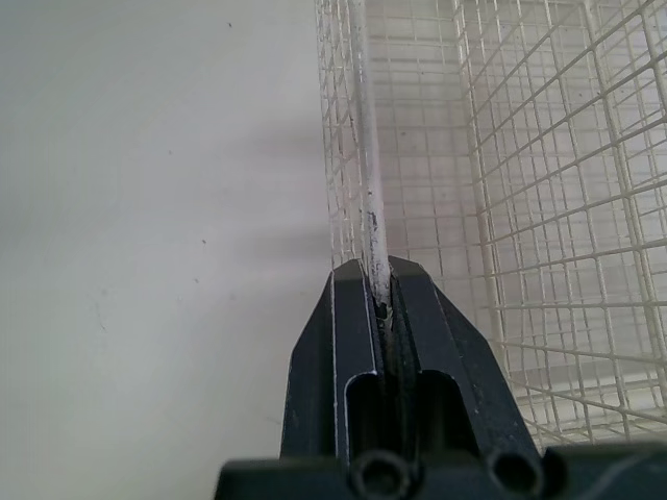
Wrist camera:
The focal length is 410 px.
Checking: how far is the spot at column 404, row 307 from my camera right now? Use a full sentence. The distance from the camera to the spot at column 404, row 307 is 0.072 meters.
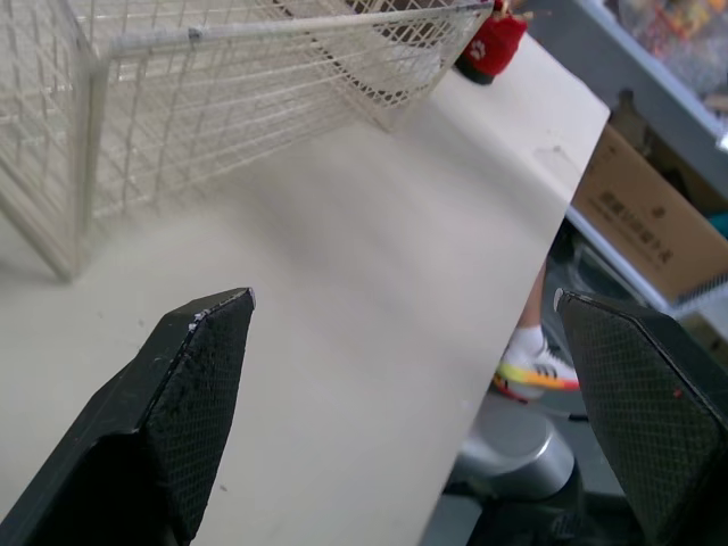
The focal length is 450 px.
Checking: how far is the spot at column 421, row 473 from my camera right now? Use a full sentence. The distance from the camera to the spot at column 421, row 473 is 0.205 meters.
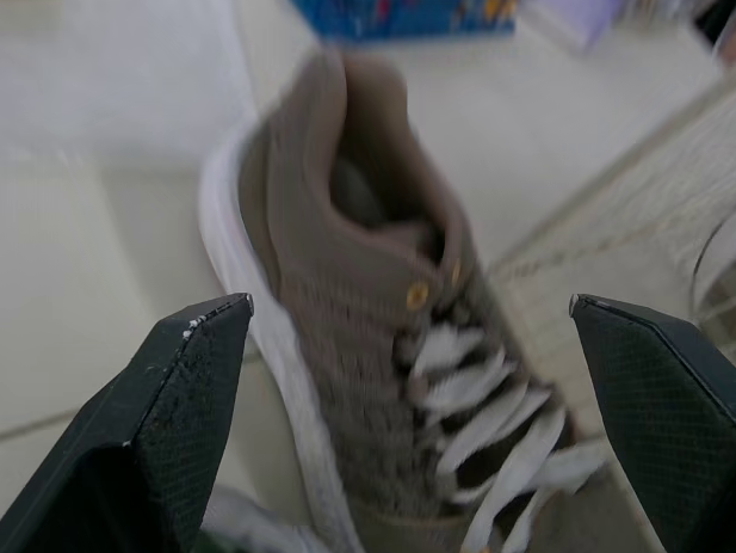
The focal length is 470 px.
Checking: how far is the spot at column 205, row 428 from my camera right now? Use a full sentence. The distance from the camera to the spot at column 205, row 428 is 0.076 meters.
